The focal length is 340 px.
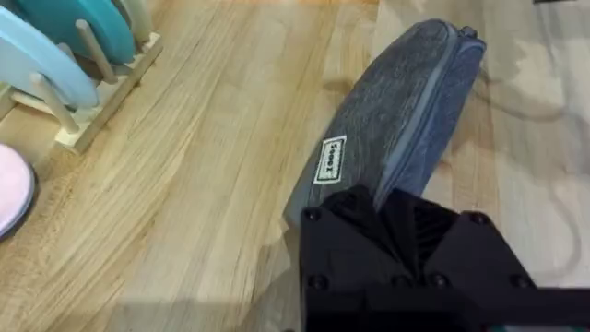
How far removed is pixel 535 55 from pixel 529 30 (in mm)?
47

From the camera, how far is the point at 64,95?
0.712 ft

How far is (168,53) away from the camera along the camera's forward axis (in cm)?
31.0

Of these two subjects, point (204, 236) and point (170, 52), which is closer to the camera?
point (204, 236)

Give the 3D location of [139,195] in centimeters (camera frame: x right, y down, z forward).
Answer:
(-11.2, 1.9, 24.6)

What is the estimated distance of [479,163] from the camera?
1.039ft

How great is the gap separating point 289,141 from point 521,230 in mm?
215

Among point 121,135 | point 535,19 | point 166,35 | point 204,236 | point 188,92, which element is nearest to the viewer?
point 204,236

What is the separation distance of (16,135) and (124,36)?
0.374 feet

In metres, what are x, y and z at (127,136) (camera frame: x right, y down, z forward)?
(-0.130, -0.026, 0.266)

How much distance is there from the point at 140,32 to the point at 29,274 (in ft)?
0.617

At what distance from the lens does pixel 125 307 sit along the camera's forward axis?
21.2cm

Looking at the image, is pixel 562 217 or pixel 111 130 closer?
pixel 111 130

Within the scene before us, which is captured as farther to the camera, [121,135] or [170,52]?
[170,52]

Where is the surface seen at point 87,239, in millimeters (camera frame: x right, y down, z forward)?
(-138, 47, 226)

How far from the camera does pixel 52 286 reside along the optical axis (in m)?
0.210

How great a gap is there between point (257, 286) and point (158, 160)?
0.122 m

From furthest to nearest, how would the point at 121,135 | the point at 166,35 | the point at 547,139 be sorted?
the point at 547,139, the point at 166,35, the point at 121,135

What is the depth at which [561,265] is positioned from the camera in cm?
28.2

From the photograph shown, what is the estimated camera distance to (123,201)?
0.793ft

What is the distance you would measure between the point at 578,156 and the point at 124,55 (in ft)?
1.429

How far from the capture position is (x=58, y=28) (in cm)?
24.1

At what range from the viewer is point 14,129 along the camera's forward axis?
25.2cm
